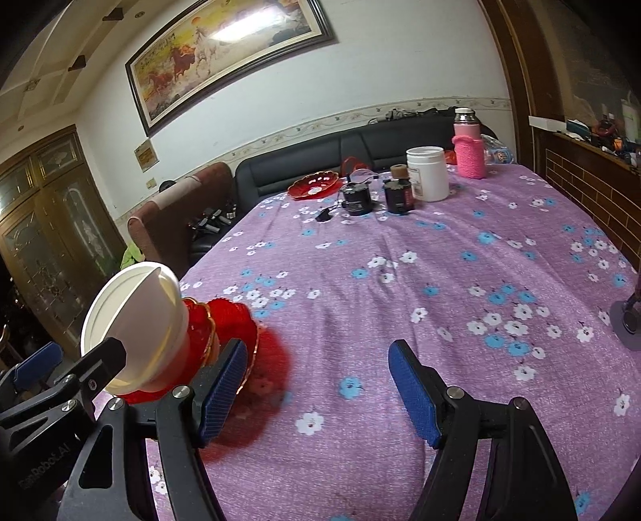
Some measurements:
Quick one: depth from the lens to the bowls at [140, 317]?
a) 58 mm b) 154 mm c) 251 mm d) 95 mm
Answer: b
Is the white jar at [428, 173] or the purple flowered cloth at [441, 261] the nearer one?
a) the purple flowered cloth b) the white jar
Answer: a
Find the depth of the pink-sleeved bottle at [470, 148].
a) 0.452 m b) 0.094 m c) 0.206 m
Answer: a
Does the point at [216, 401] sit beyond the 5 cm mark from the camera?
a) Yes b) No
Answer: a
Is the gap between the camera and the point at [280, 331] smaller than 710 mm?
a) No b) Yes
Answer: b
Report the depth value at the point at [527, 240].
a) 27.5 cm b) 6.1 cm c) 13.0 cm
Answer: a
